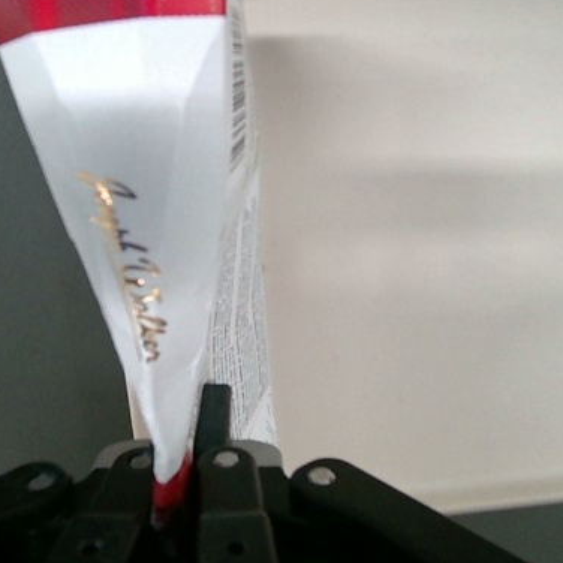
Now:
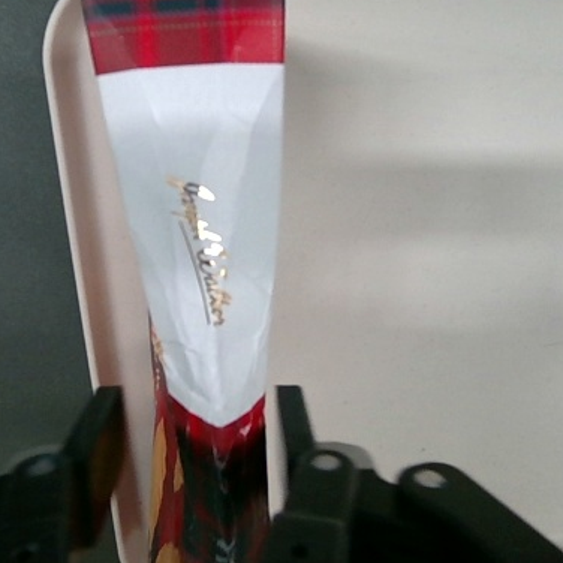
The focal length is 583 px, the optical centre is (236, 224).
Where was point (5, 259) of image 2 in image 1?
[45, 231]
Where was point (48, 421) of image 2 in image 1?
[79, 371]
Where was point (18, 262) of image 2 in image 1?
[56, 234]
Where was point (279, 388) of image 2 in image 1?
on the gripper
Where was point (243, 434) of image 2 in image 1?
moved
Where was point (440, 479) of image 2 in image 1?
on the gripper
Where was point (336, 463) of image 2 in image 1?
on the gripper
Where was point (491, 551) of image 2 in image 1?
on the gripper
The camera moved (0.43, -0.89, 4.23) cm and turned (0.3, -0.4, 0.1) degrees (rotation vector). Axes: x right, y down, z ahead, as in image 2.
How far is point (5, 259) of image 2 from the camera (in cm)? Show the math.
In image 1: (45, 231)
Lens distortion: small
With the camera's turn undone = (45, 231) rotated by (-0.3, 0.4, -0.1) degrees = (49, 234)
Parallax in x = 49 - 5 = 44 px
Pixels from centre = 49 - 236 = -187 px
Depth = (focal length * move right - pixels from centre * move ahead) / parallax = (583 * 0.43 - (-187) * 4.23) / 44 = (250.69 - (-791.01)) / 44 = 1041.7 / 44 = 23.7 cm
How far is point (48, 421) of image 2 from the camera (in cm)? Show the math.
In image 1: (79, 371)
Lens distortion: small
With the camera's turn undone = (79, 371) rotated by (-0.3, 0.4, -0.1) degrees = (83, 374)
Parallax in y = 374 - 421 = -47 px
Pixels from centre = 374 - 224 = 150 px
Depth = (focal length * move down - pixels from centre * move ahead) / parallax = (583 * (-0.89) - 150 * 4.23) / (-47) = (-518.87 - 634.5) / (-47) = -1153.37 / (-47) = 24.5 cm
